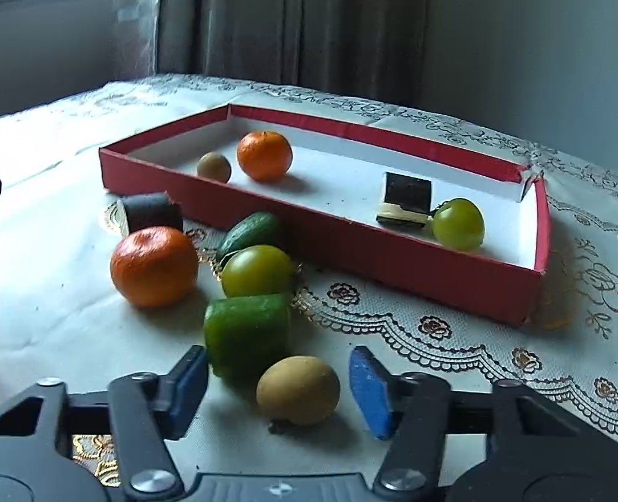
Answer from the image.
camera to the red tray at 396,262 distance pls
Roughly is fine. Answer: 22 centimetres
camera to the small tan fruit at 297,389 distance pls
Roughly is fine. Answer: 14 centimetres
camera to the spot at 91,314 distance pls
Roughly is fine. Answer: 20 centimetres
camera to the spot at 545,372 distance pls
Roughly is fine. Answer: 19 centimetres
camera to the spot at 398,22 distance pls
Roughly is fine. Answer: 117 centimetres
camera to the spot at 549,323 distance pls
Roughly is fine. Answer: 22 centimetres
